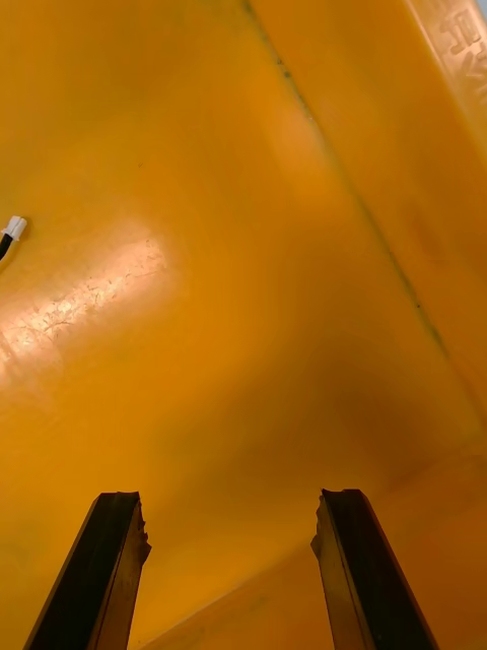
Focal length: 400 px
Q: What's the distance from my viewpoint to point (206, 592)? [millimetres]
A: 176 mm
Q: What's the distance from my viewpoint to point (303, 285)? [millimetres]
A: 163 mm
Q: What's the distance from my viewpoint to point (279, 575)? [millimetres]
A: 173 mm
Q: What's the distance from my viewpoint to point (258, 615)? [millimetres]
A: 163 mm
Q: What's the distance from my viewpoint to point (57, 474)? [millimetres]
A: 166 mm
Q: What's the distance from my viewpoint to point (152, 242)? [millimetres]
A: 157 mm
